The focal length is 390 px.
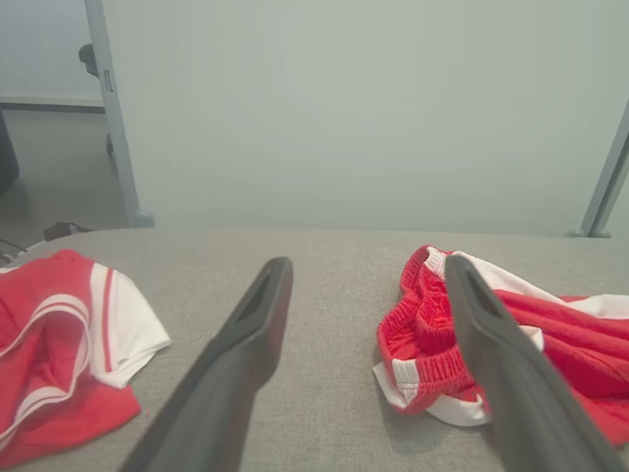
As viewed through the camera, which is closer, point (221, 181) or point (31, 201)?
point (221, 181)

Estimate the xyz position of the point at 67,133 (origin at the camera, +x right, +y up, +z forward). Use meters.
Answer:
(-1.376, 0.580, 2.360)

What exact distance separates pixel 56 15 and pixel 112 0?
8.035 ft

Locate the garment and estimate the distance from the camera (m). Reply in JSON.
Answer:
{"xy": [578, 349], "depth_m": 0.244}

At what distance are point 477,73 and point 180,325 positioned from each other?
2.139 ft

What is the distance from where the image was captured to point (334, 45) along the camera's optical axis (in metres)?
0.67

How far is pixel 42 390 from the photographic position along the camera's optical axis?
250 millimetres

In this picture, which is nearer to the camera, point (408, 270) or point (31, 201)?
point (408, 270)

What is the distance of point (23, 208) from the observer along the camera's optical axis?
1.49 meters

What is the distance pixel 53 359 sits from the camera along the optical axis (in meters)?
0.27

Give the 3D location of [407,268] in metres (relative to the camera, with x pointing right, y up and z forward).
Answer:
(0.088, -0.031, 0.354)

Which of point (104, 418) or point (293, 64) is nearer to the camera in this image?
point (104, 418)

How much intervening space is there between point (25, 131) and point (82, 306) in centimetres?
262.9

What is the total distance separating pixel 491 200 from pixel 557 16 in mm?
362

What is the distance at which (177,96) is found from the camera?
2.398 ft

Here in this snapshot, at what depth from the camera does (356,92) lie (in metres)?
0.71

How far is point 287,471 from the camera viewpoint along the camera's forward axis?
223mm

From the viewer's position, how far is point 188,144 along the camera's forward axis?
30.48 inches
